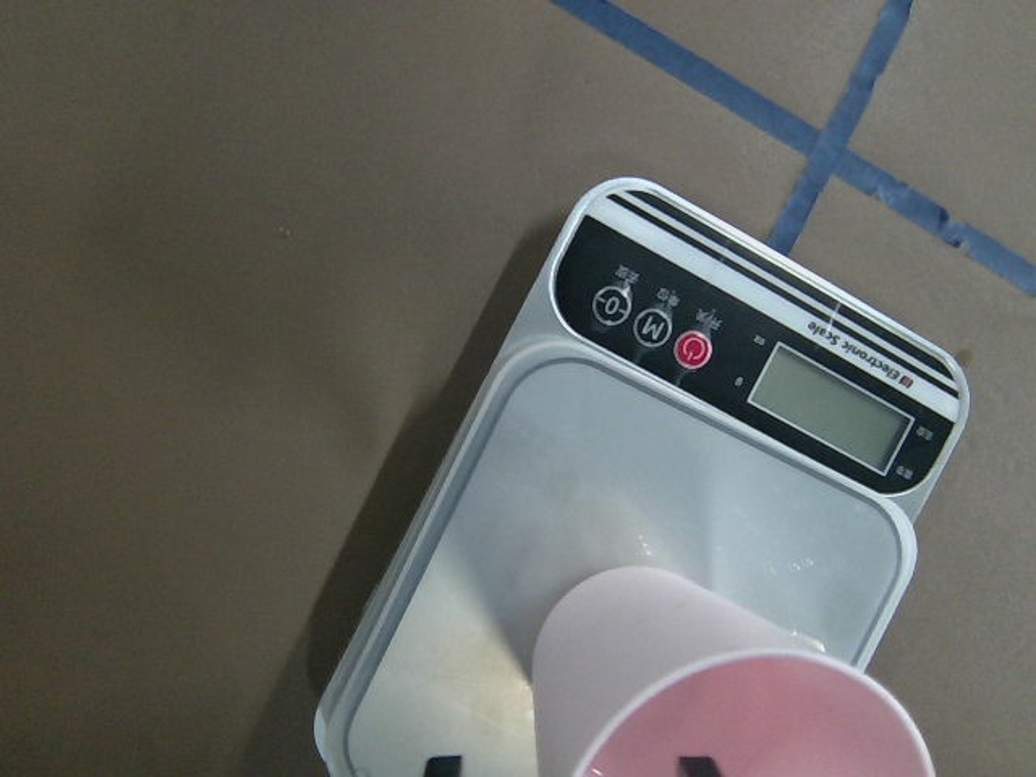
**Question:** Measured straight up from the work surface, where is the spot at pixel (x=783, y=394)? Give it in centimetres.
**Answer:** Its height is 2.1 centimetres.

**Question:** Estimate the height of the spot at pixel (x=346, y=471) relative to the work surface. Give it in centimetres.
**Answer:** It's 0.0 centimetres up.

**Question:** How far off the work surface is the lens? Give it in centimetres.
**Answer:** The camera is at 24.5 centimetres.

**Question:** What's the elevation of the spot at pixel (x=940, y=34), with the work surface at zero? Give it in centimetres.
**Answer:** It's 0.0 centimetres up.

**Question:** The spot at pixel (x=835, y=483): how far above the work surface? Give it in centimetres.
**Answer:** It's 3.6 centimetres up.

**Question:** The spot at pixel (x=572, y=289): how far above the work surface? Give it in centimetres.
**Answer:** It's 1.9 centimetres up.

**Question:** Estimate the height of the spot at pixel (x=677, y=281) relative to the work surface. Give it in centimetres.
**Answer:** Its height is 2.0 centimetres.

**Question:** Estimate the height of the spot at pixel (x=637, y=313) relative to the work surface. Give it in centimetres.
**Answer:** Its height is 2.0 centimetres.

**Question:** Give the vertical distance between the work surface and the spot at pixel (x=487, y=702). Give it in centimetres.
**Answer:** It's 3.3 centimetres up.

